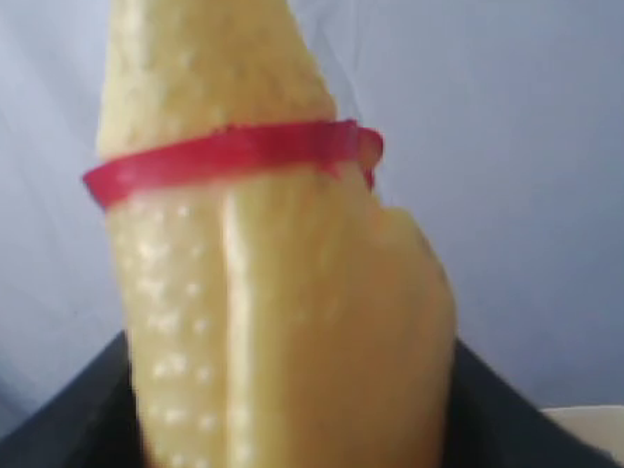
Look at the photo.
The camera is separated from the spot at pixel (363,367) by 0.08 m.
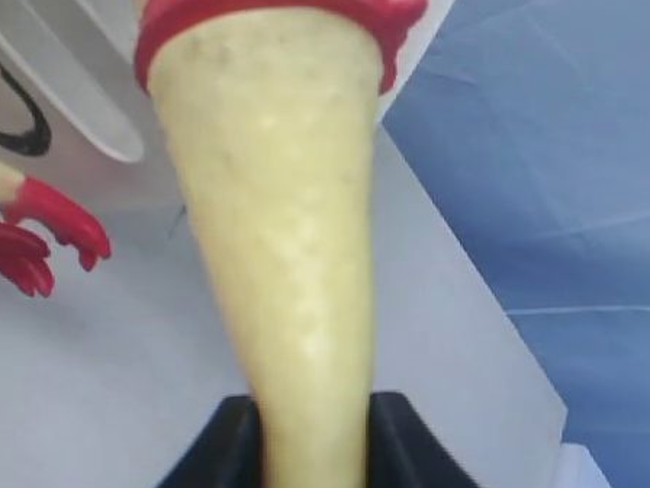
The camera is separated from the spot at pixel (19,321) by 0.31 m.
